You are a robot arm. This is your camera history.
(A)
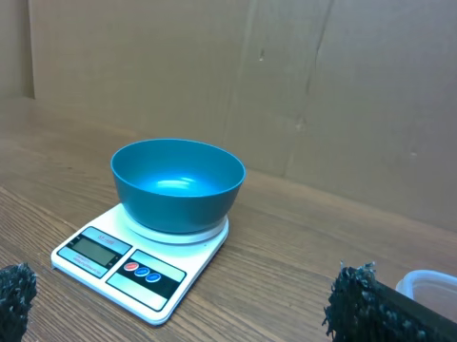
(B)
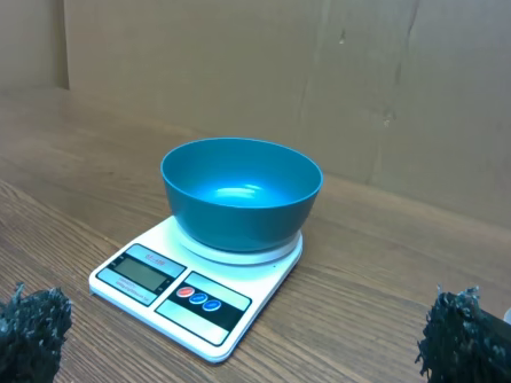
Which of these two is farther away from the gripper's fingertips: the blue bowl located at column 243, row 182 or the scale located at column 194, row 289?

The blue bowl.

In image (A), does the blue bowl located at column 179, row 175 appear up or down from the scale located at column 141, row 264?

Up.

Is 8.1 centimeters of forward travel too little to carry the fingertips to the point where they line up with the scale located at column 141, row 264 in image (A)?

Yes.

